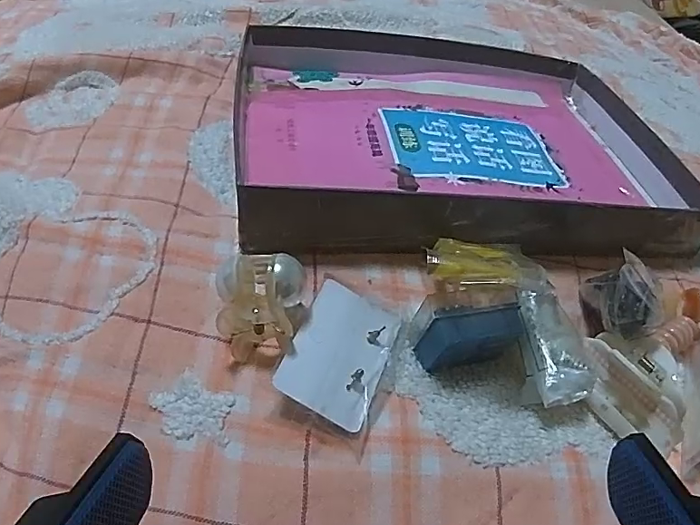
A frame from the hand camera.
### To centre the shallow dark tray at 468,229 in the next shot, should the wrist yaw right or left?
A) left B) right
B

### If the two were slid sideways, each keeping its distance from the camera, until they overlapped in the picture, which of the pink book or the white earring card at 336,361 would be partly hidden?
A) the white earring card B) the pink book
B

### With two side-by-side cameras at this spot, which would have the smaller pixel offset between views: the white earring card at 336,361 or the pink book?
A) the pink book B) the white earring card
A

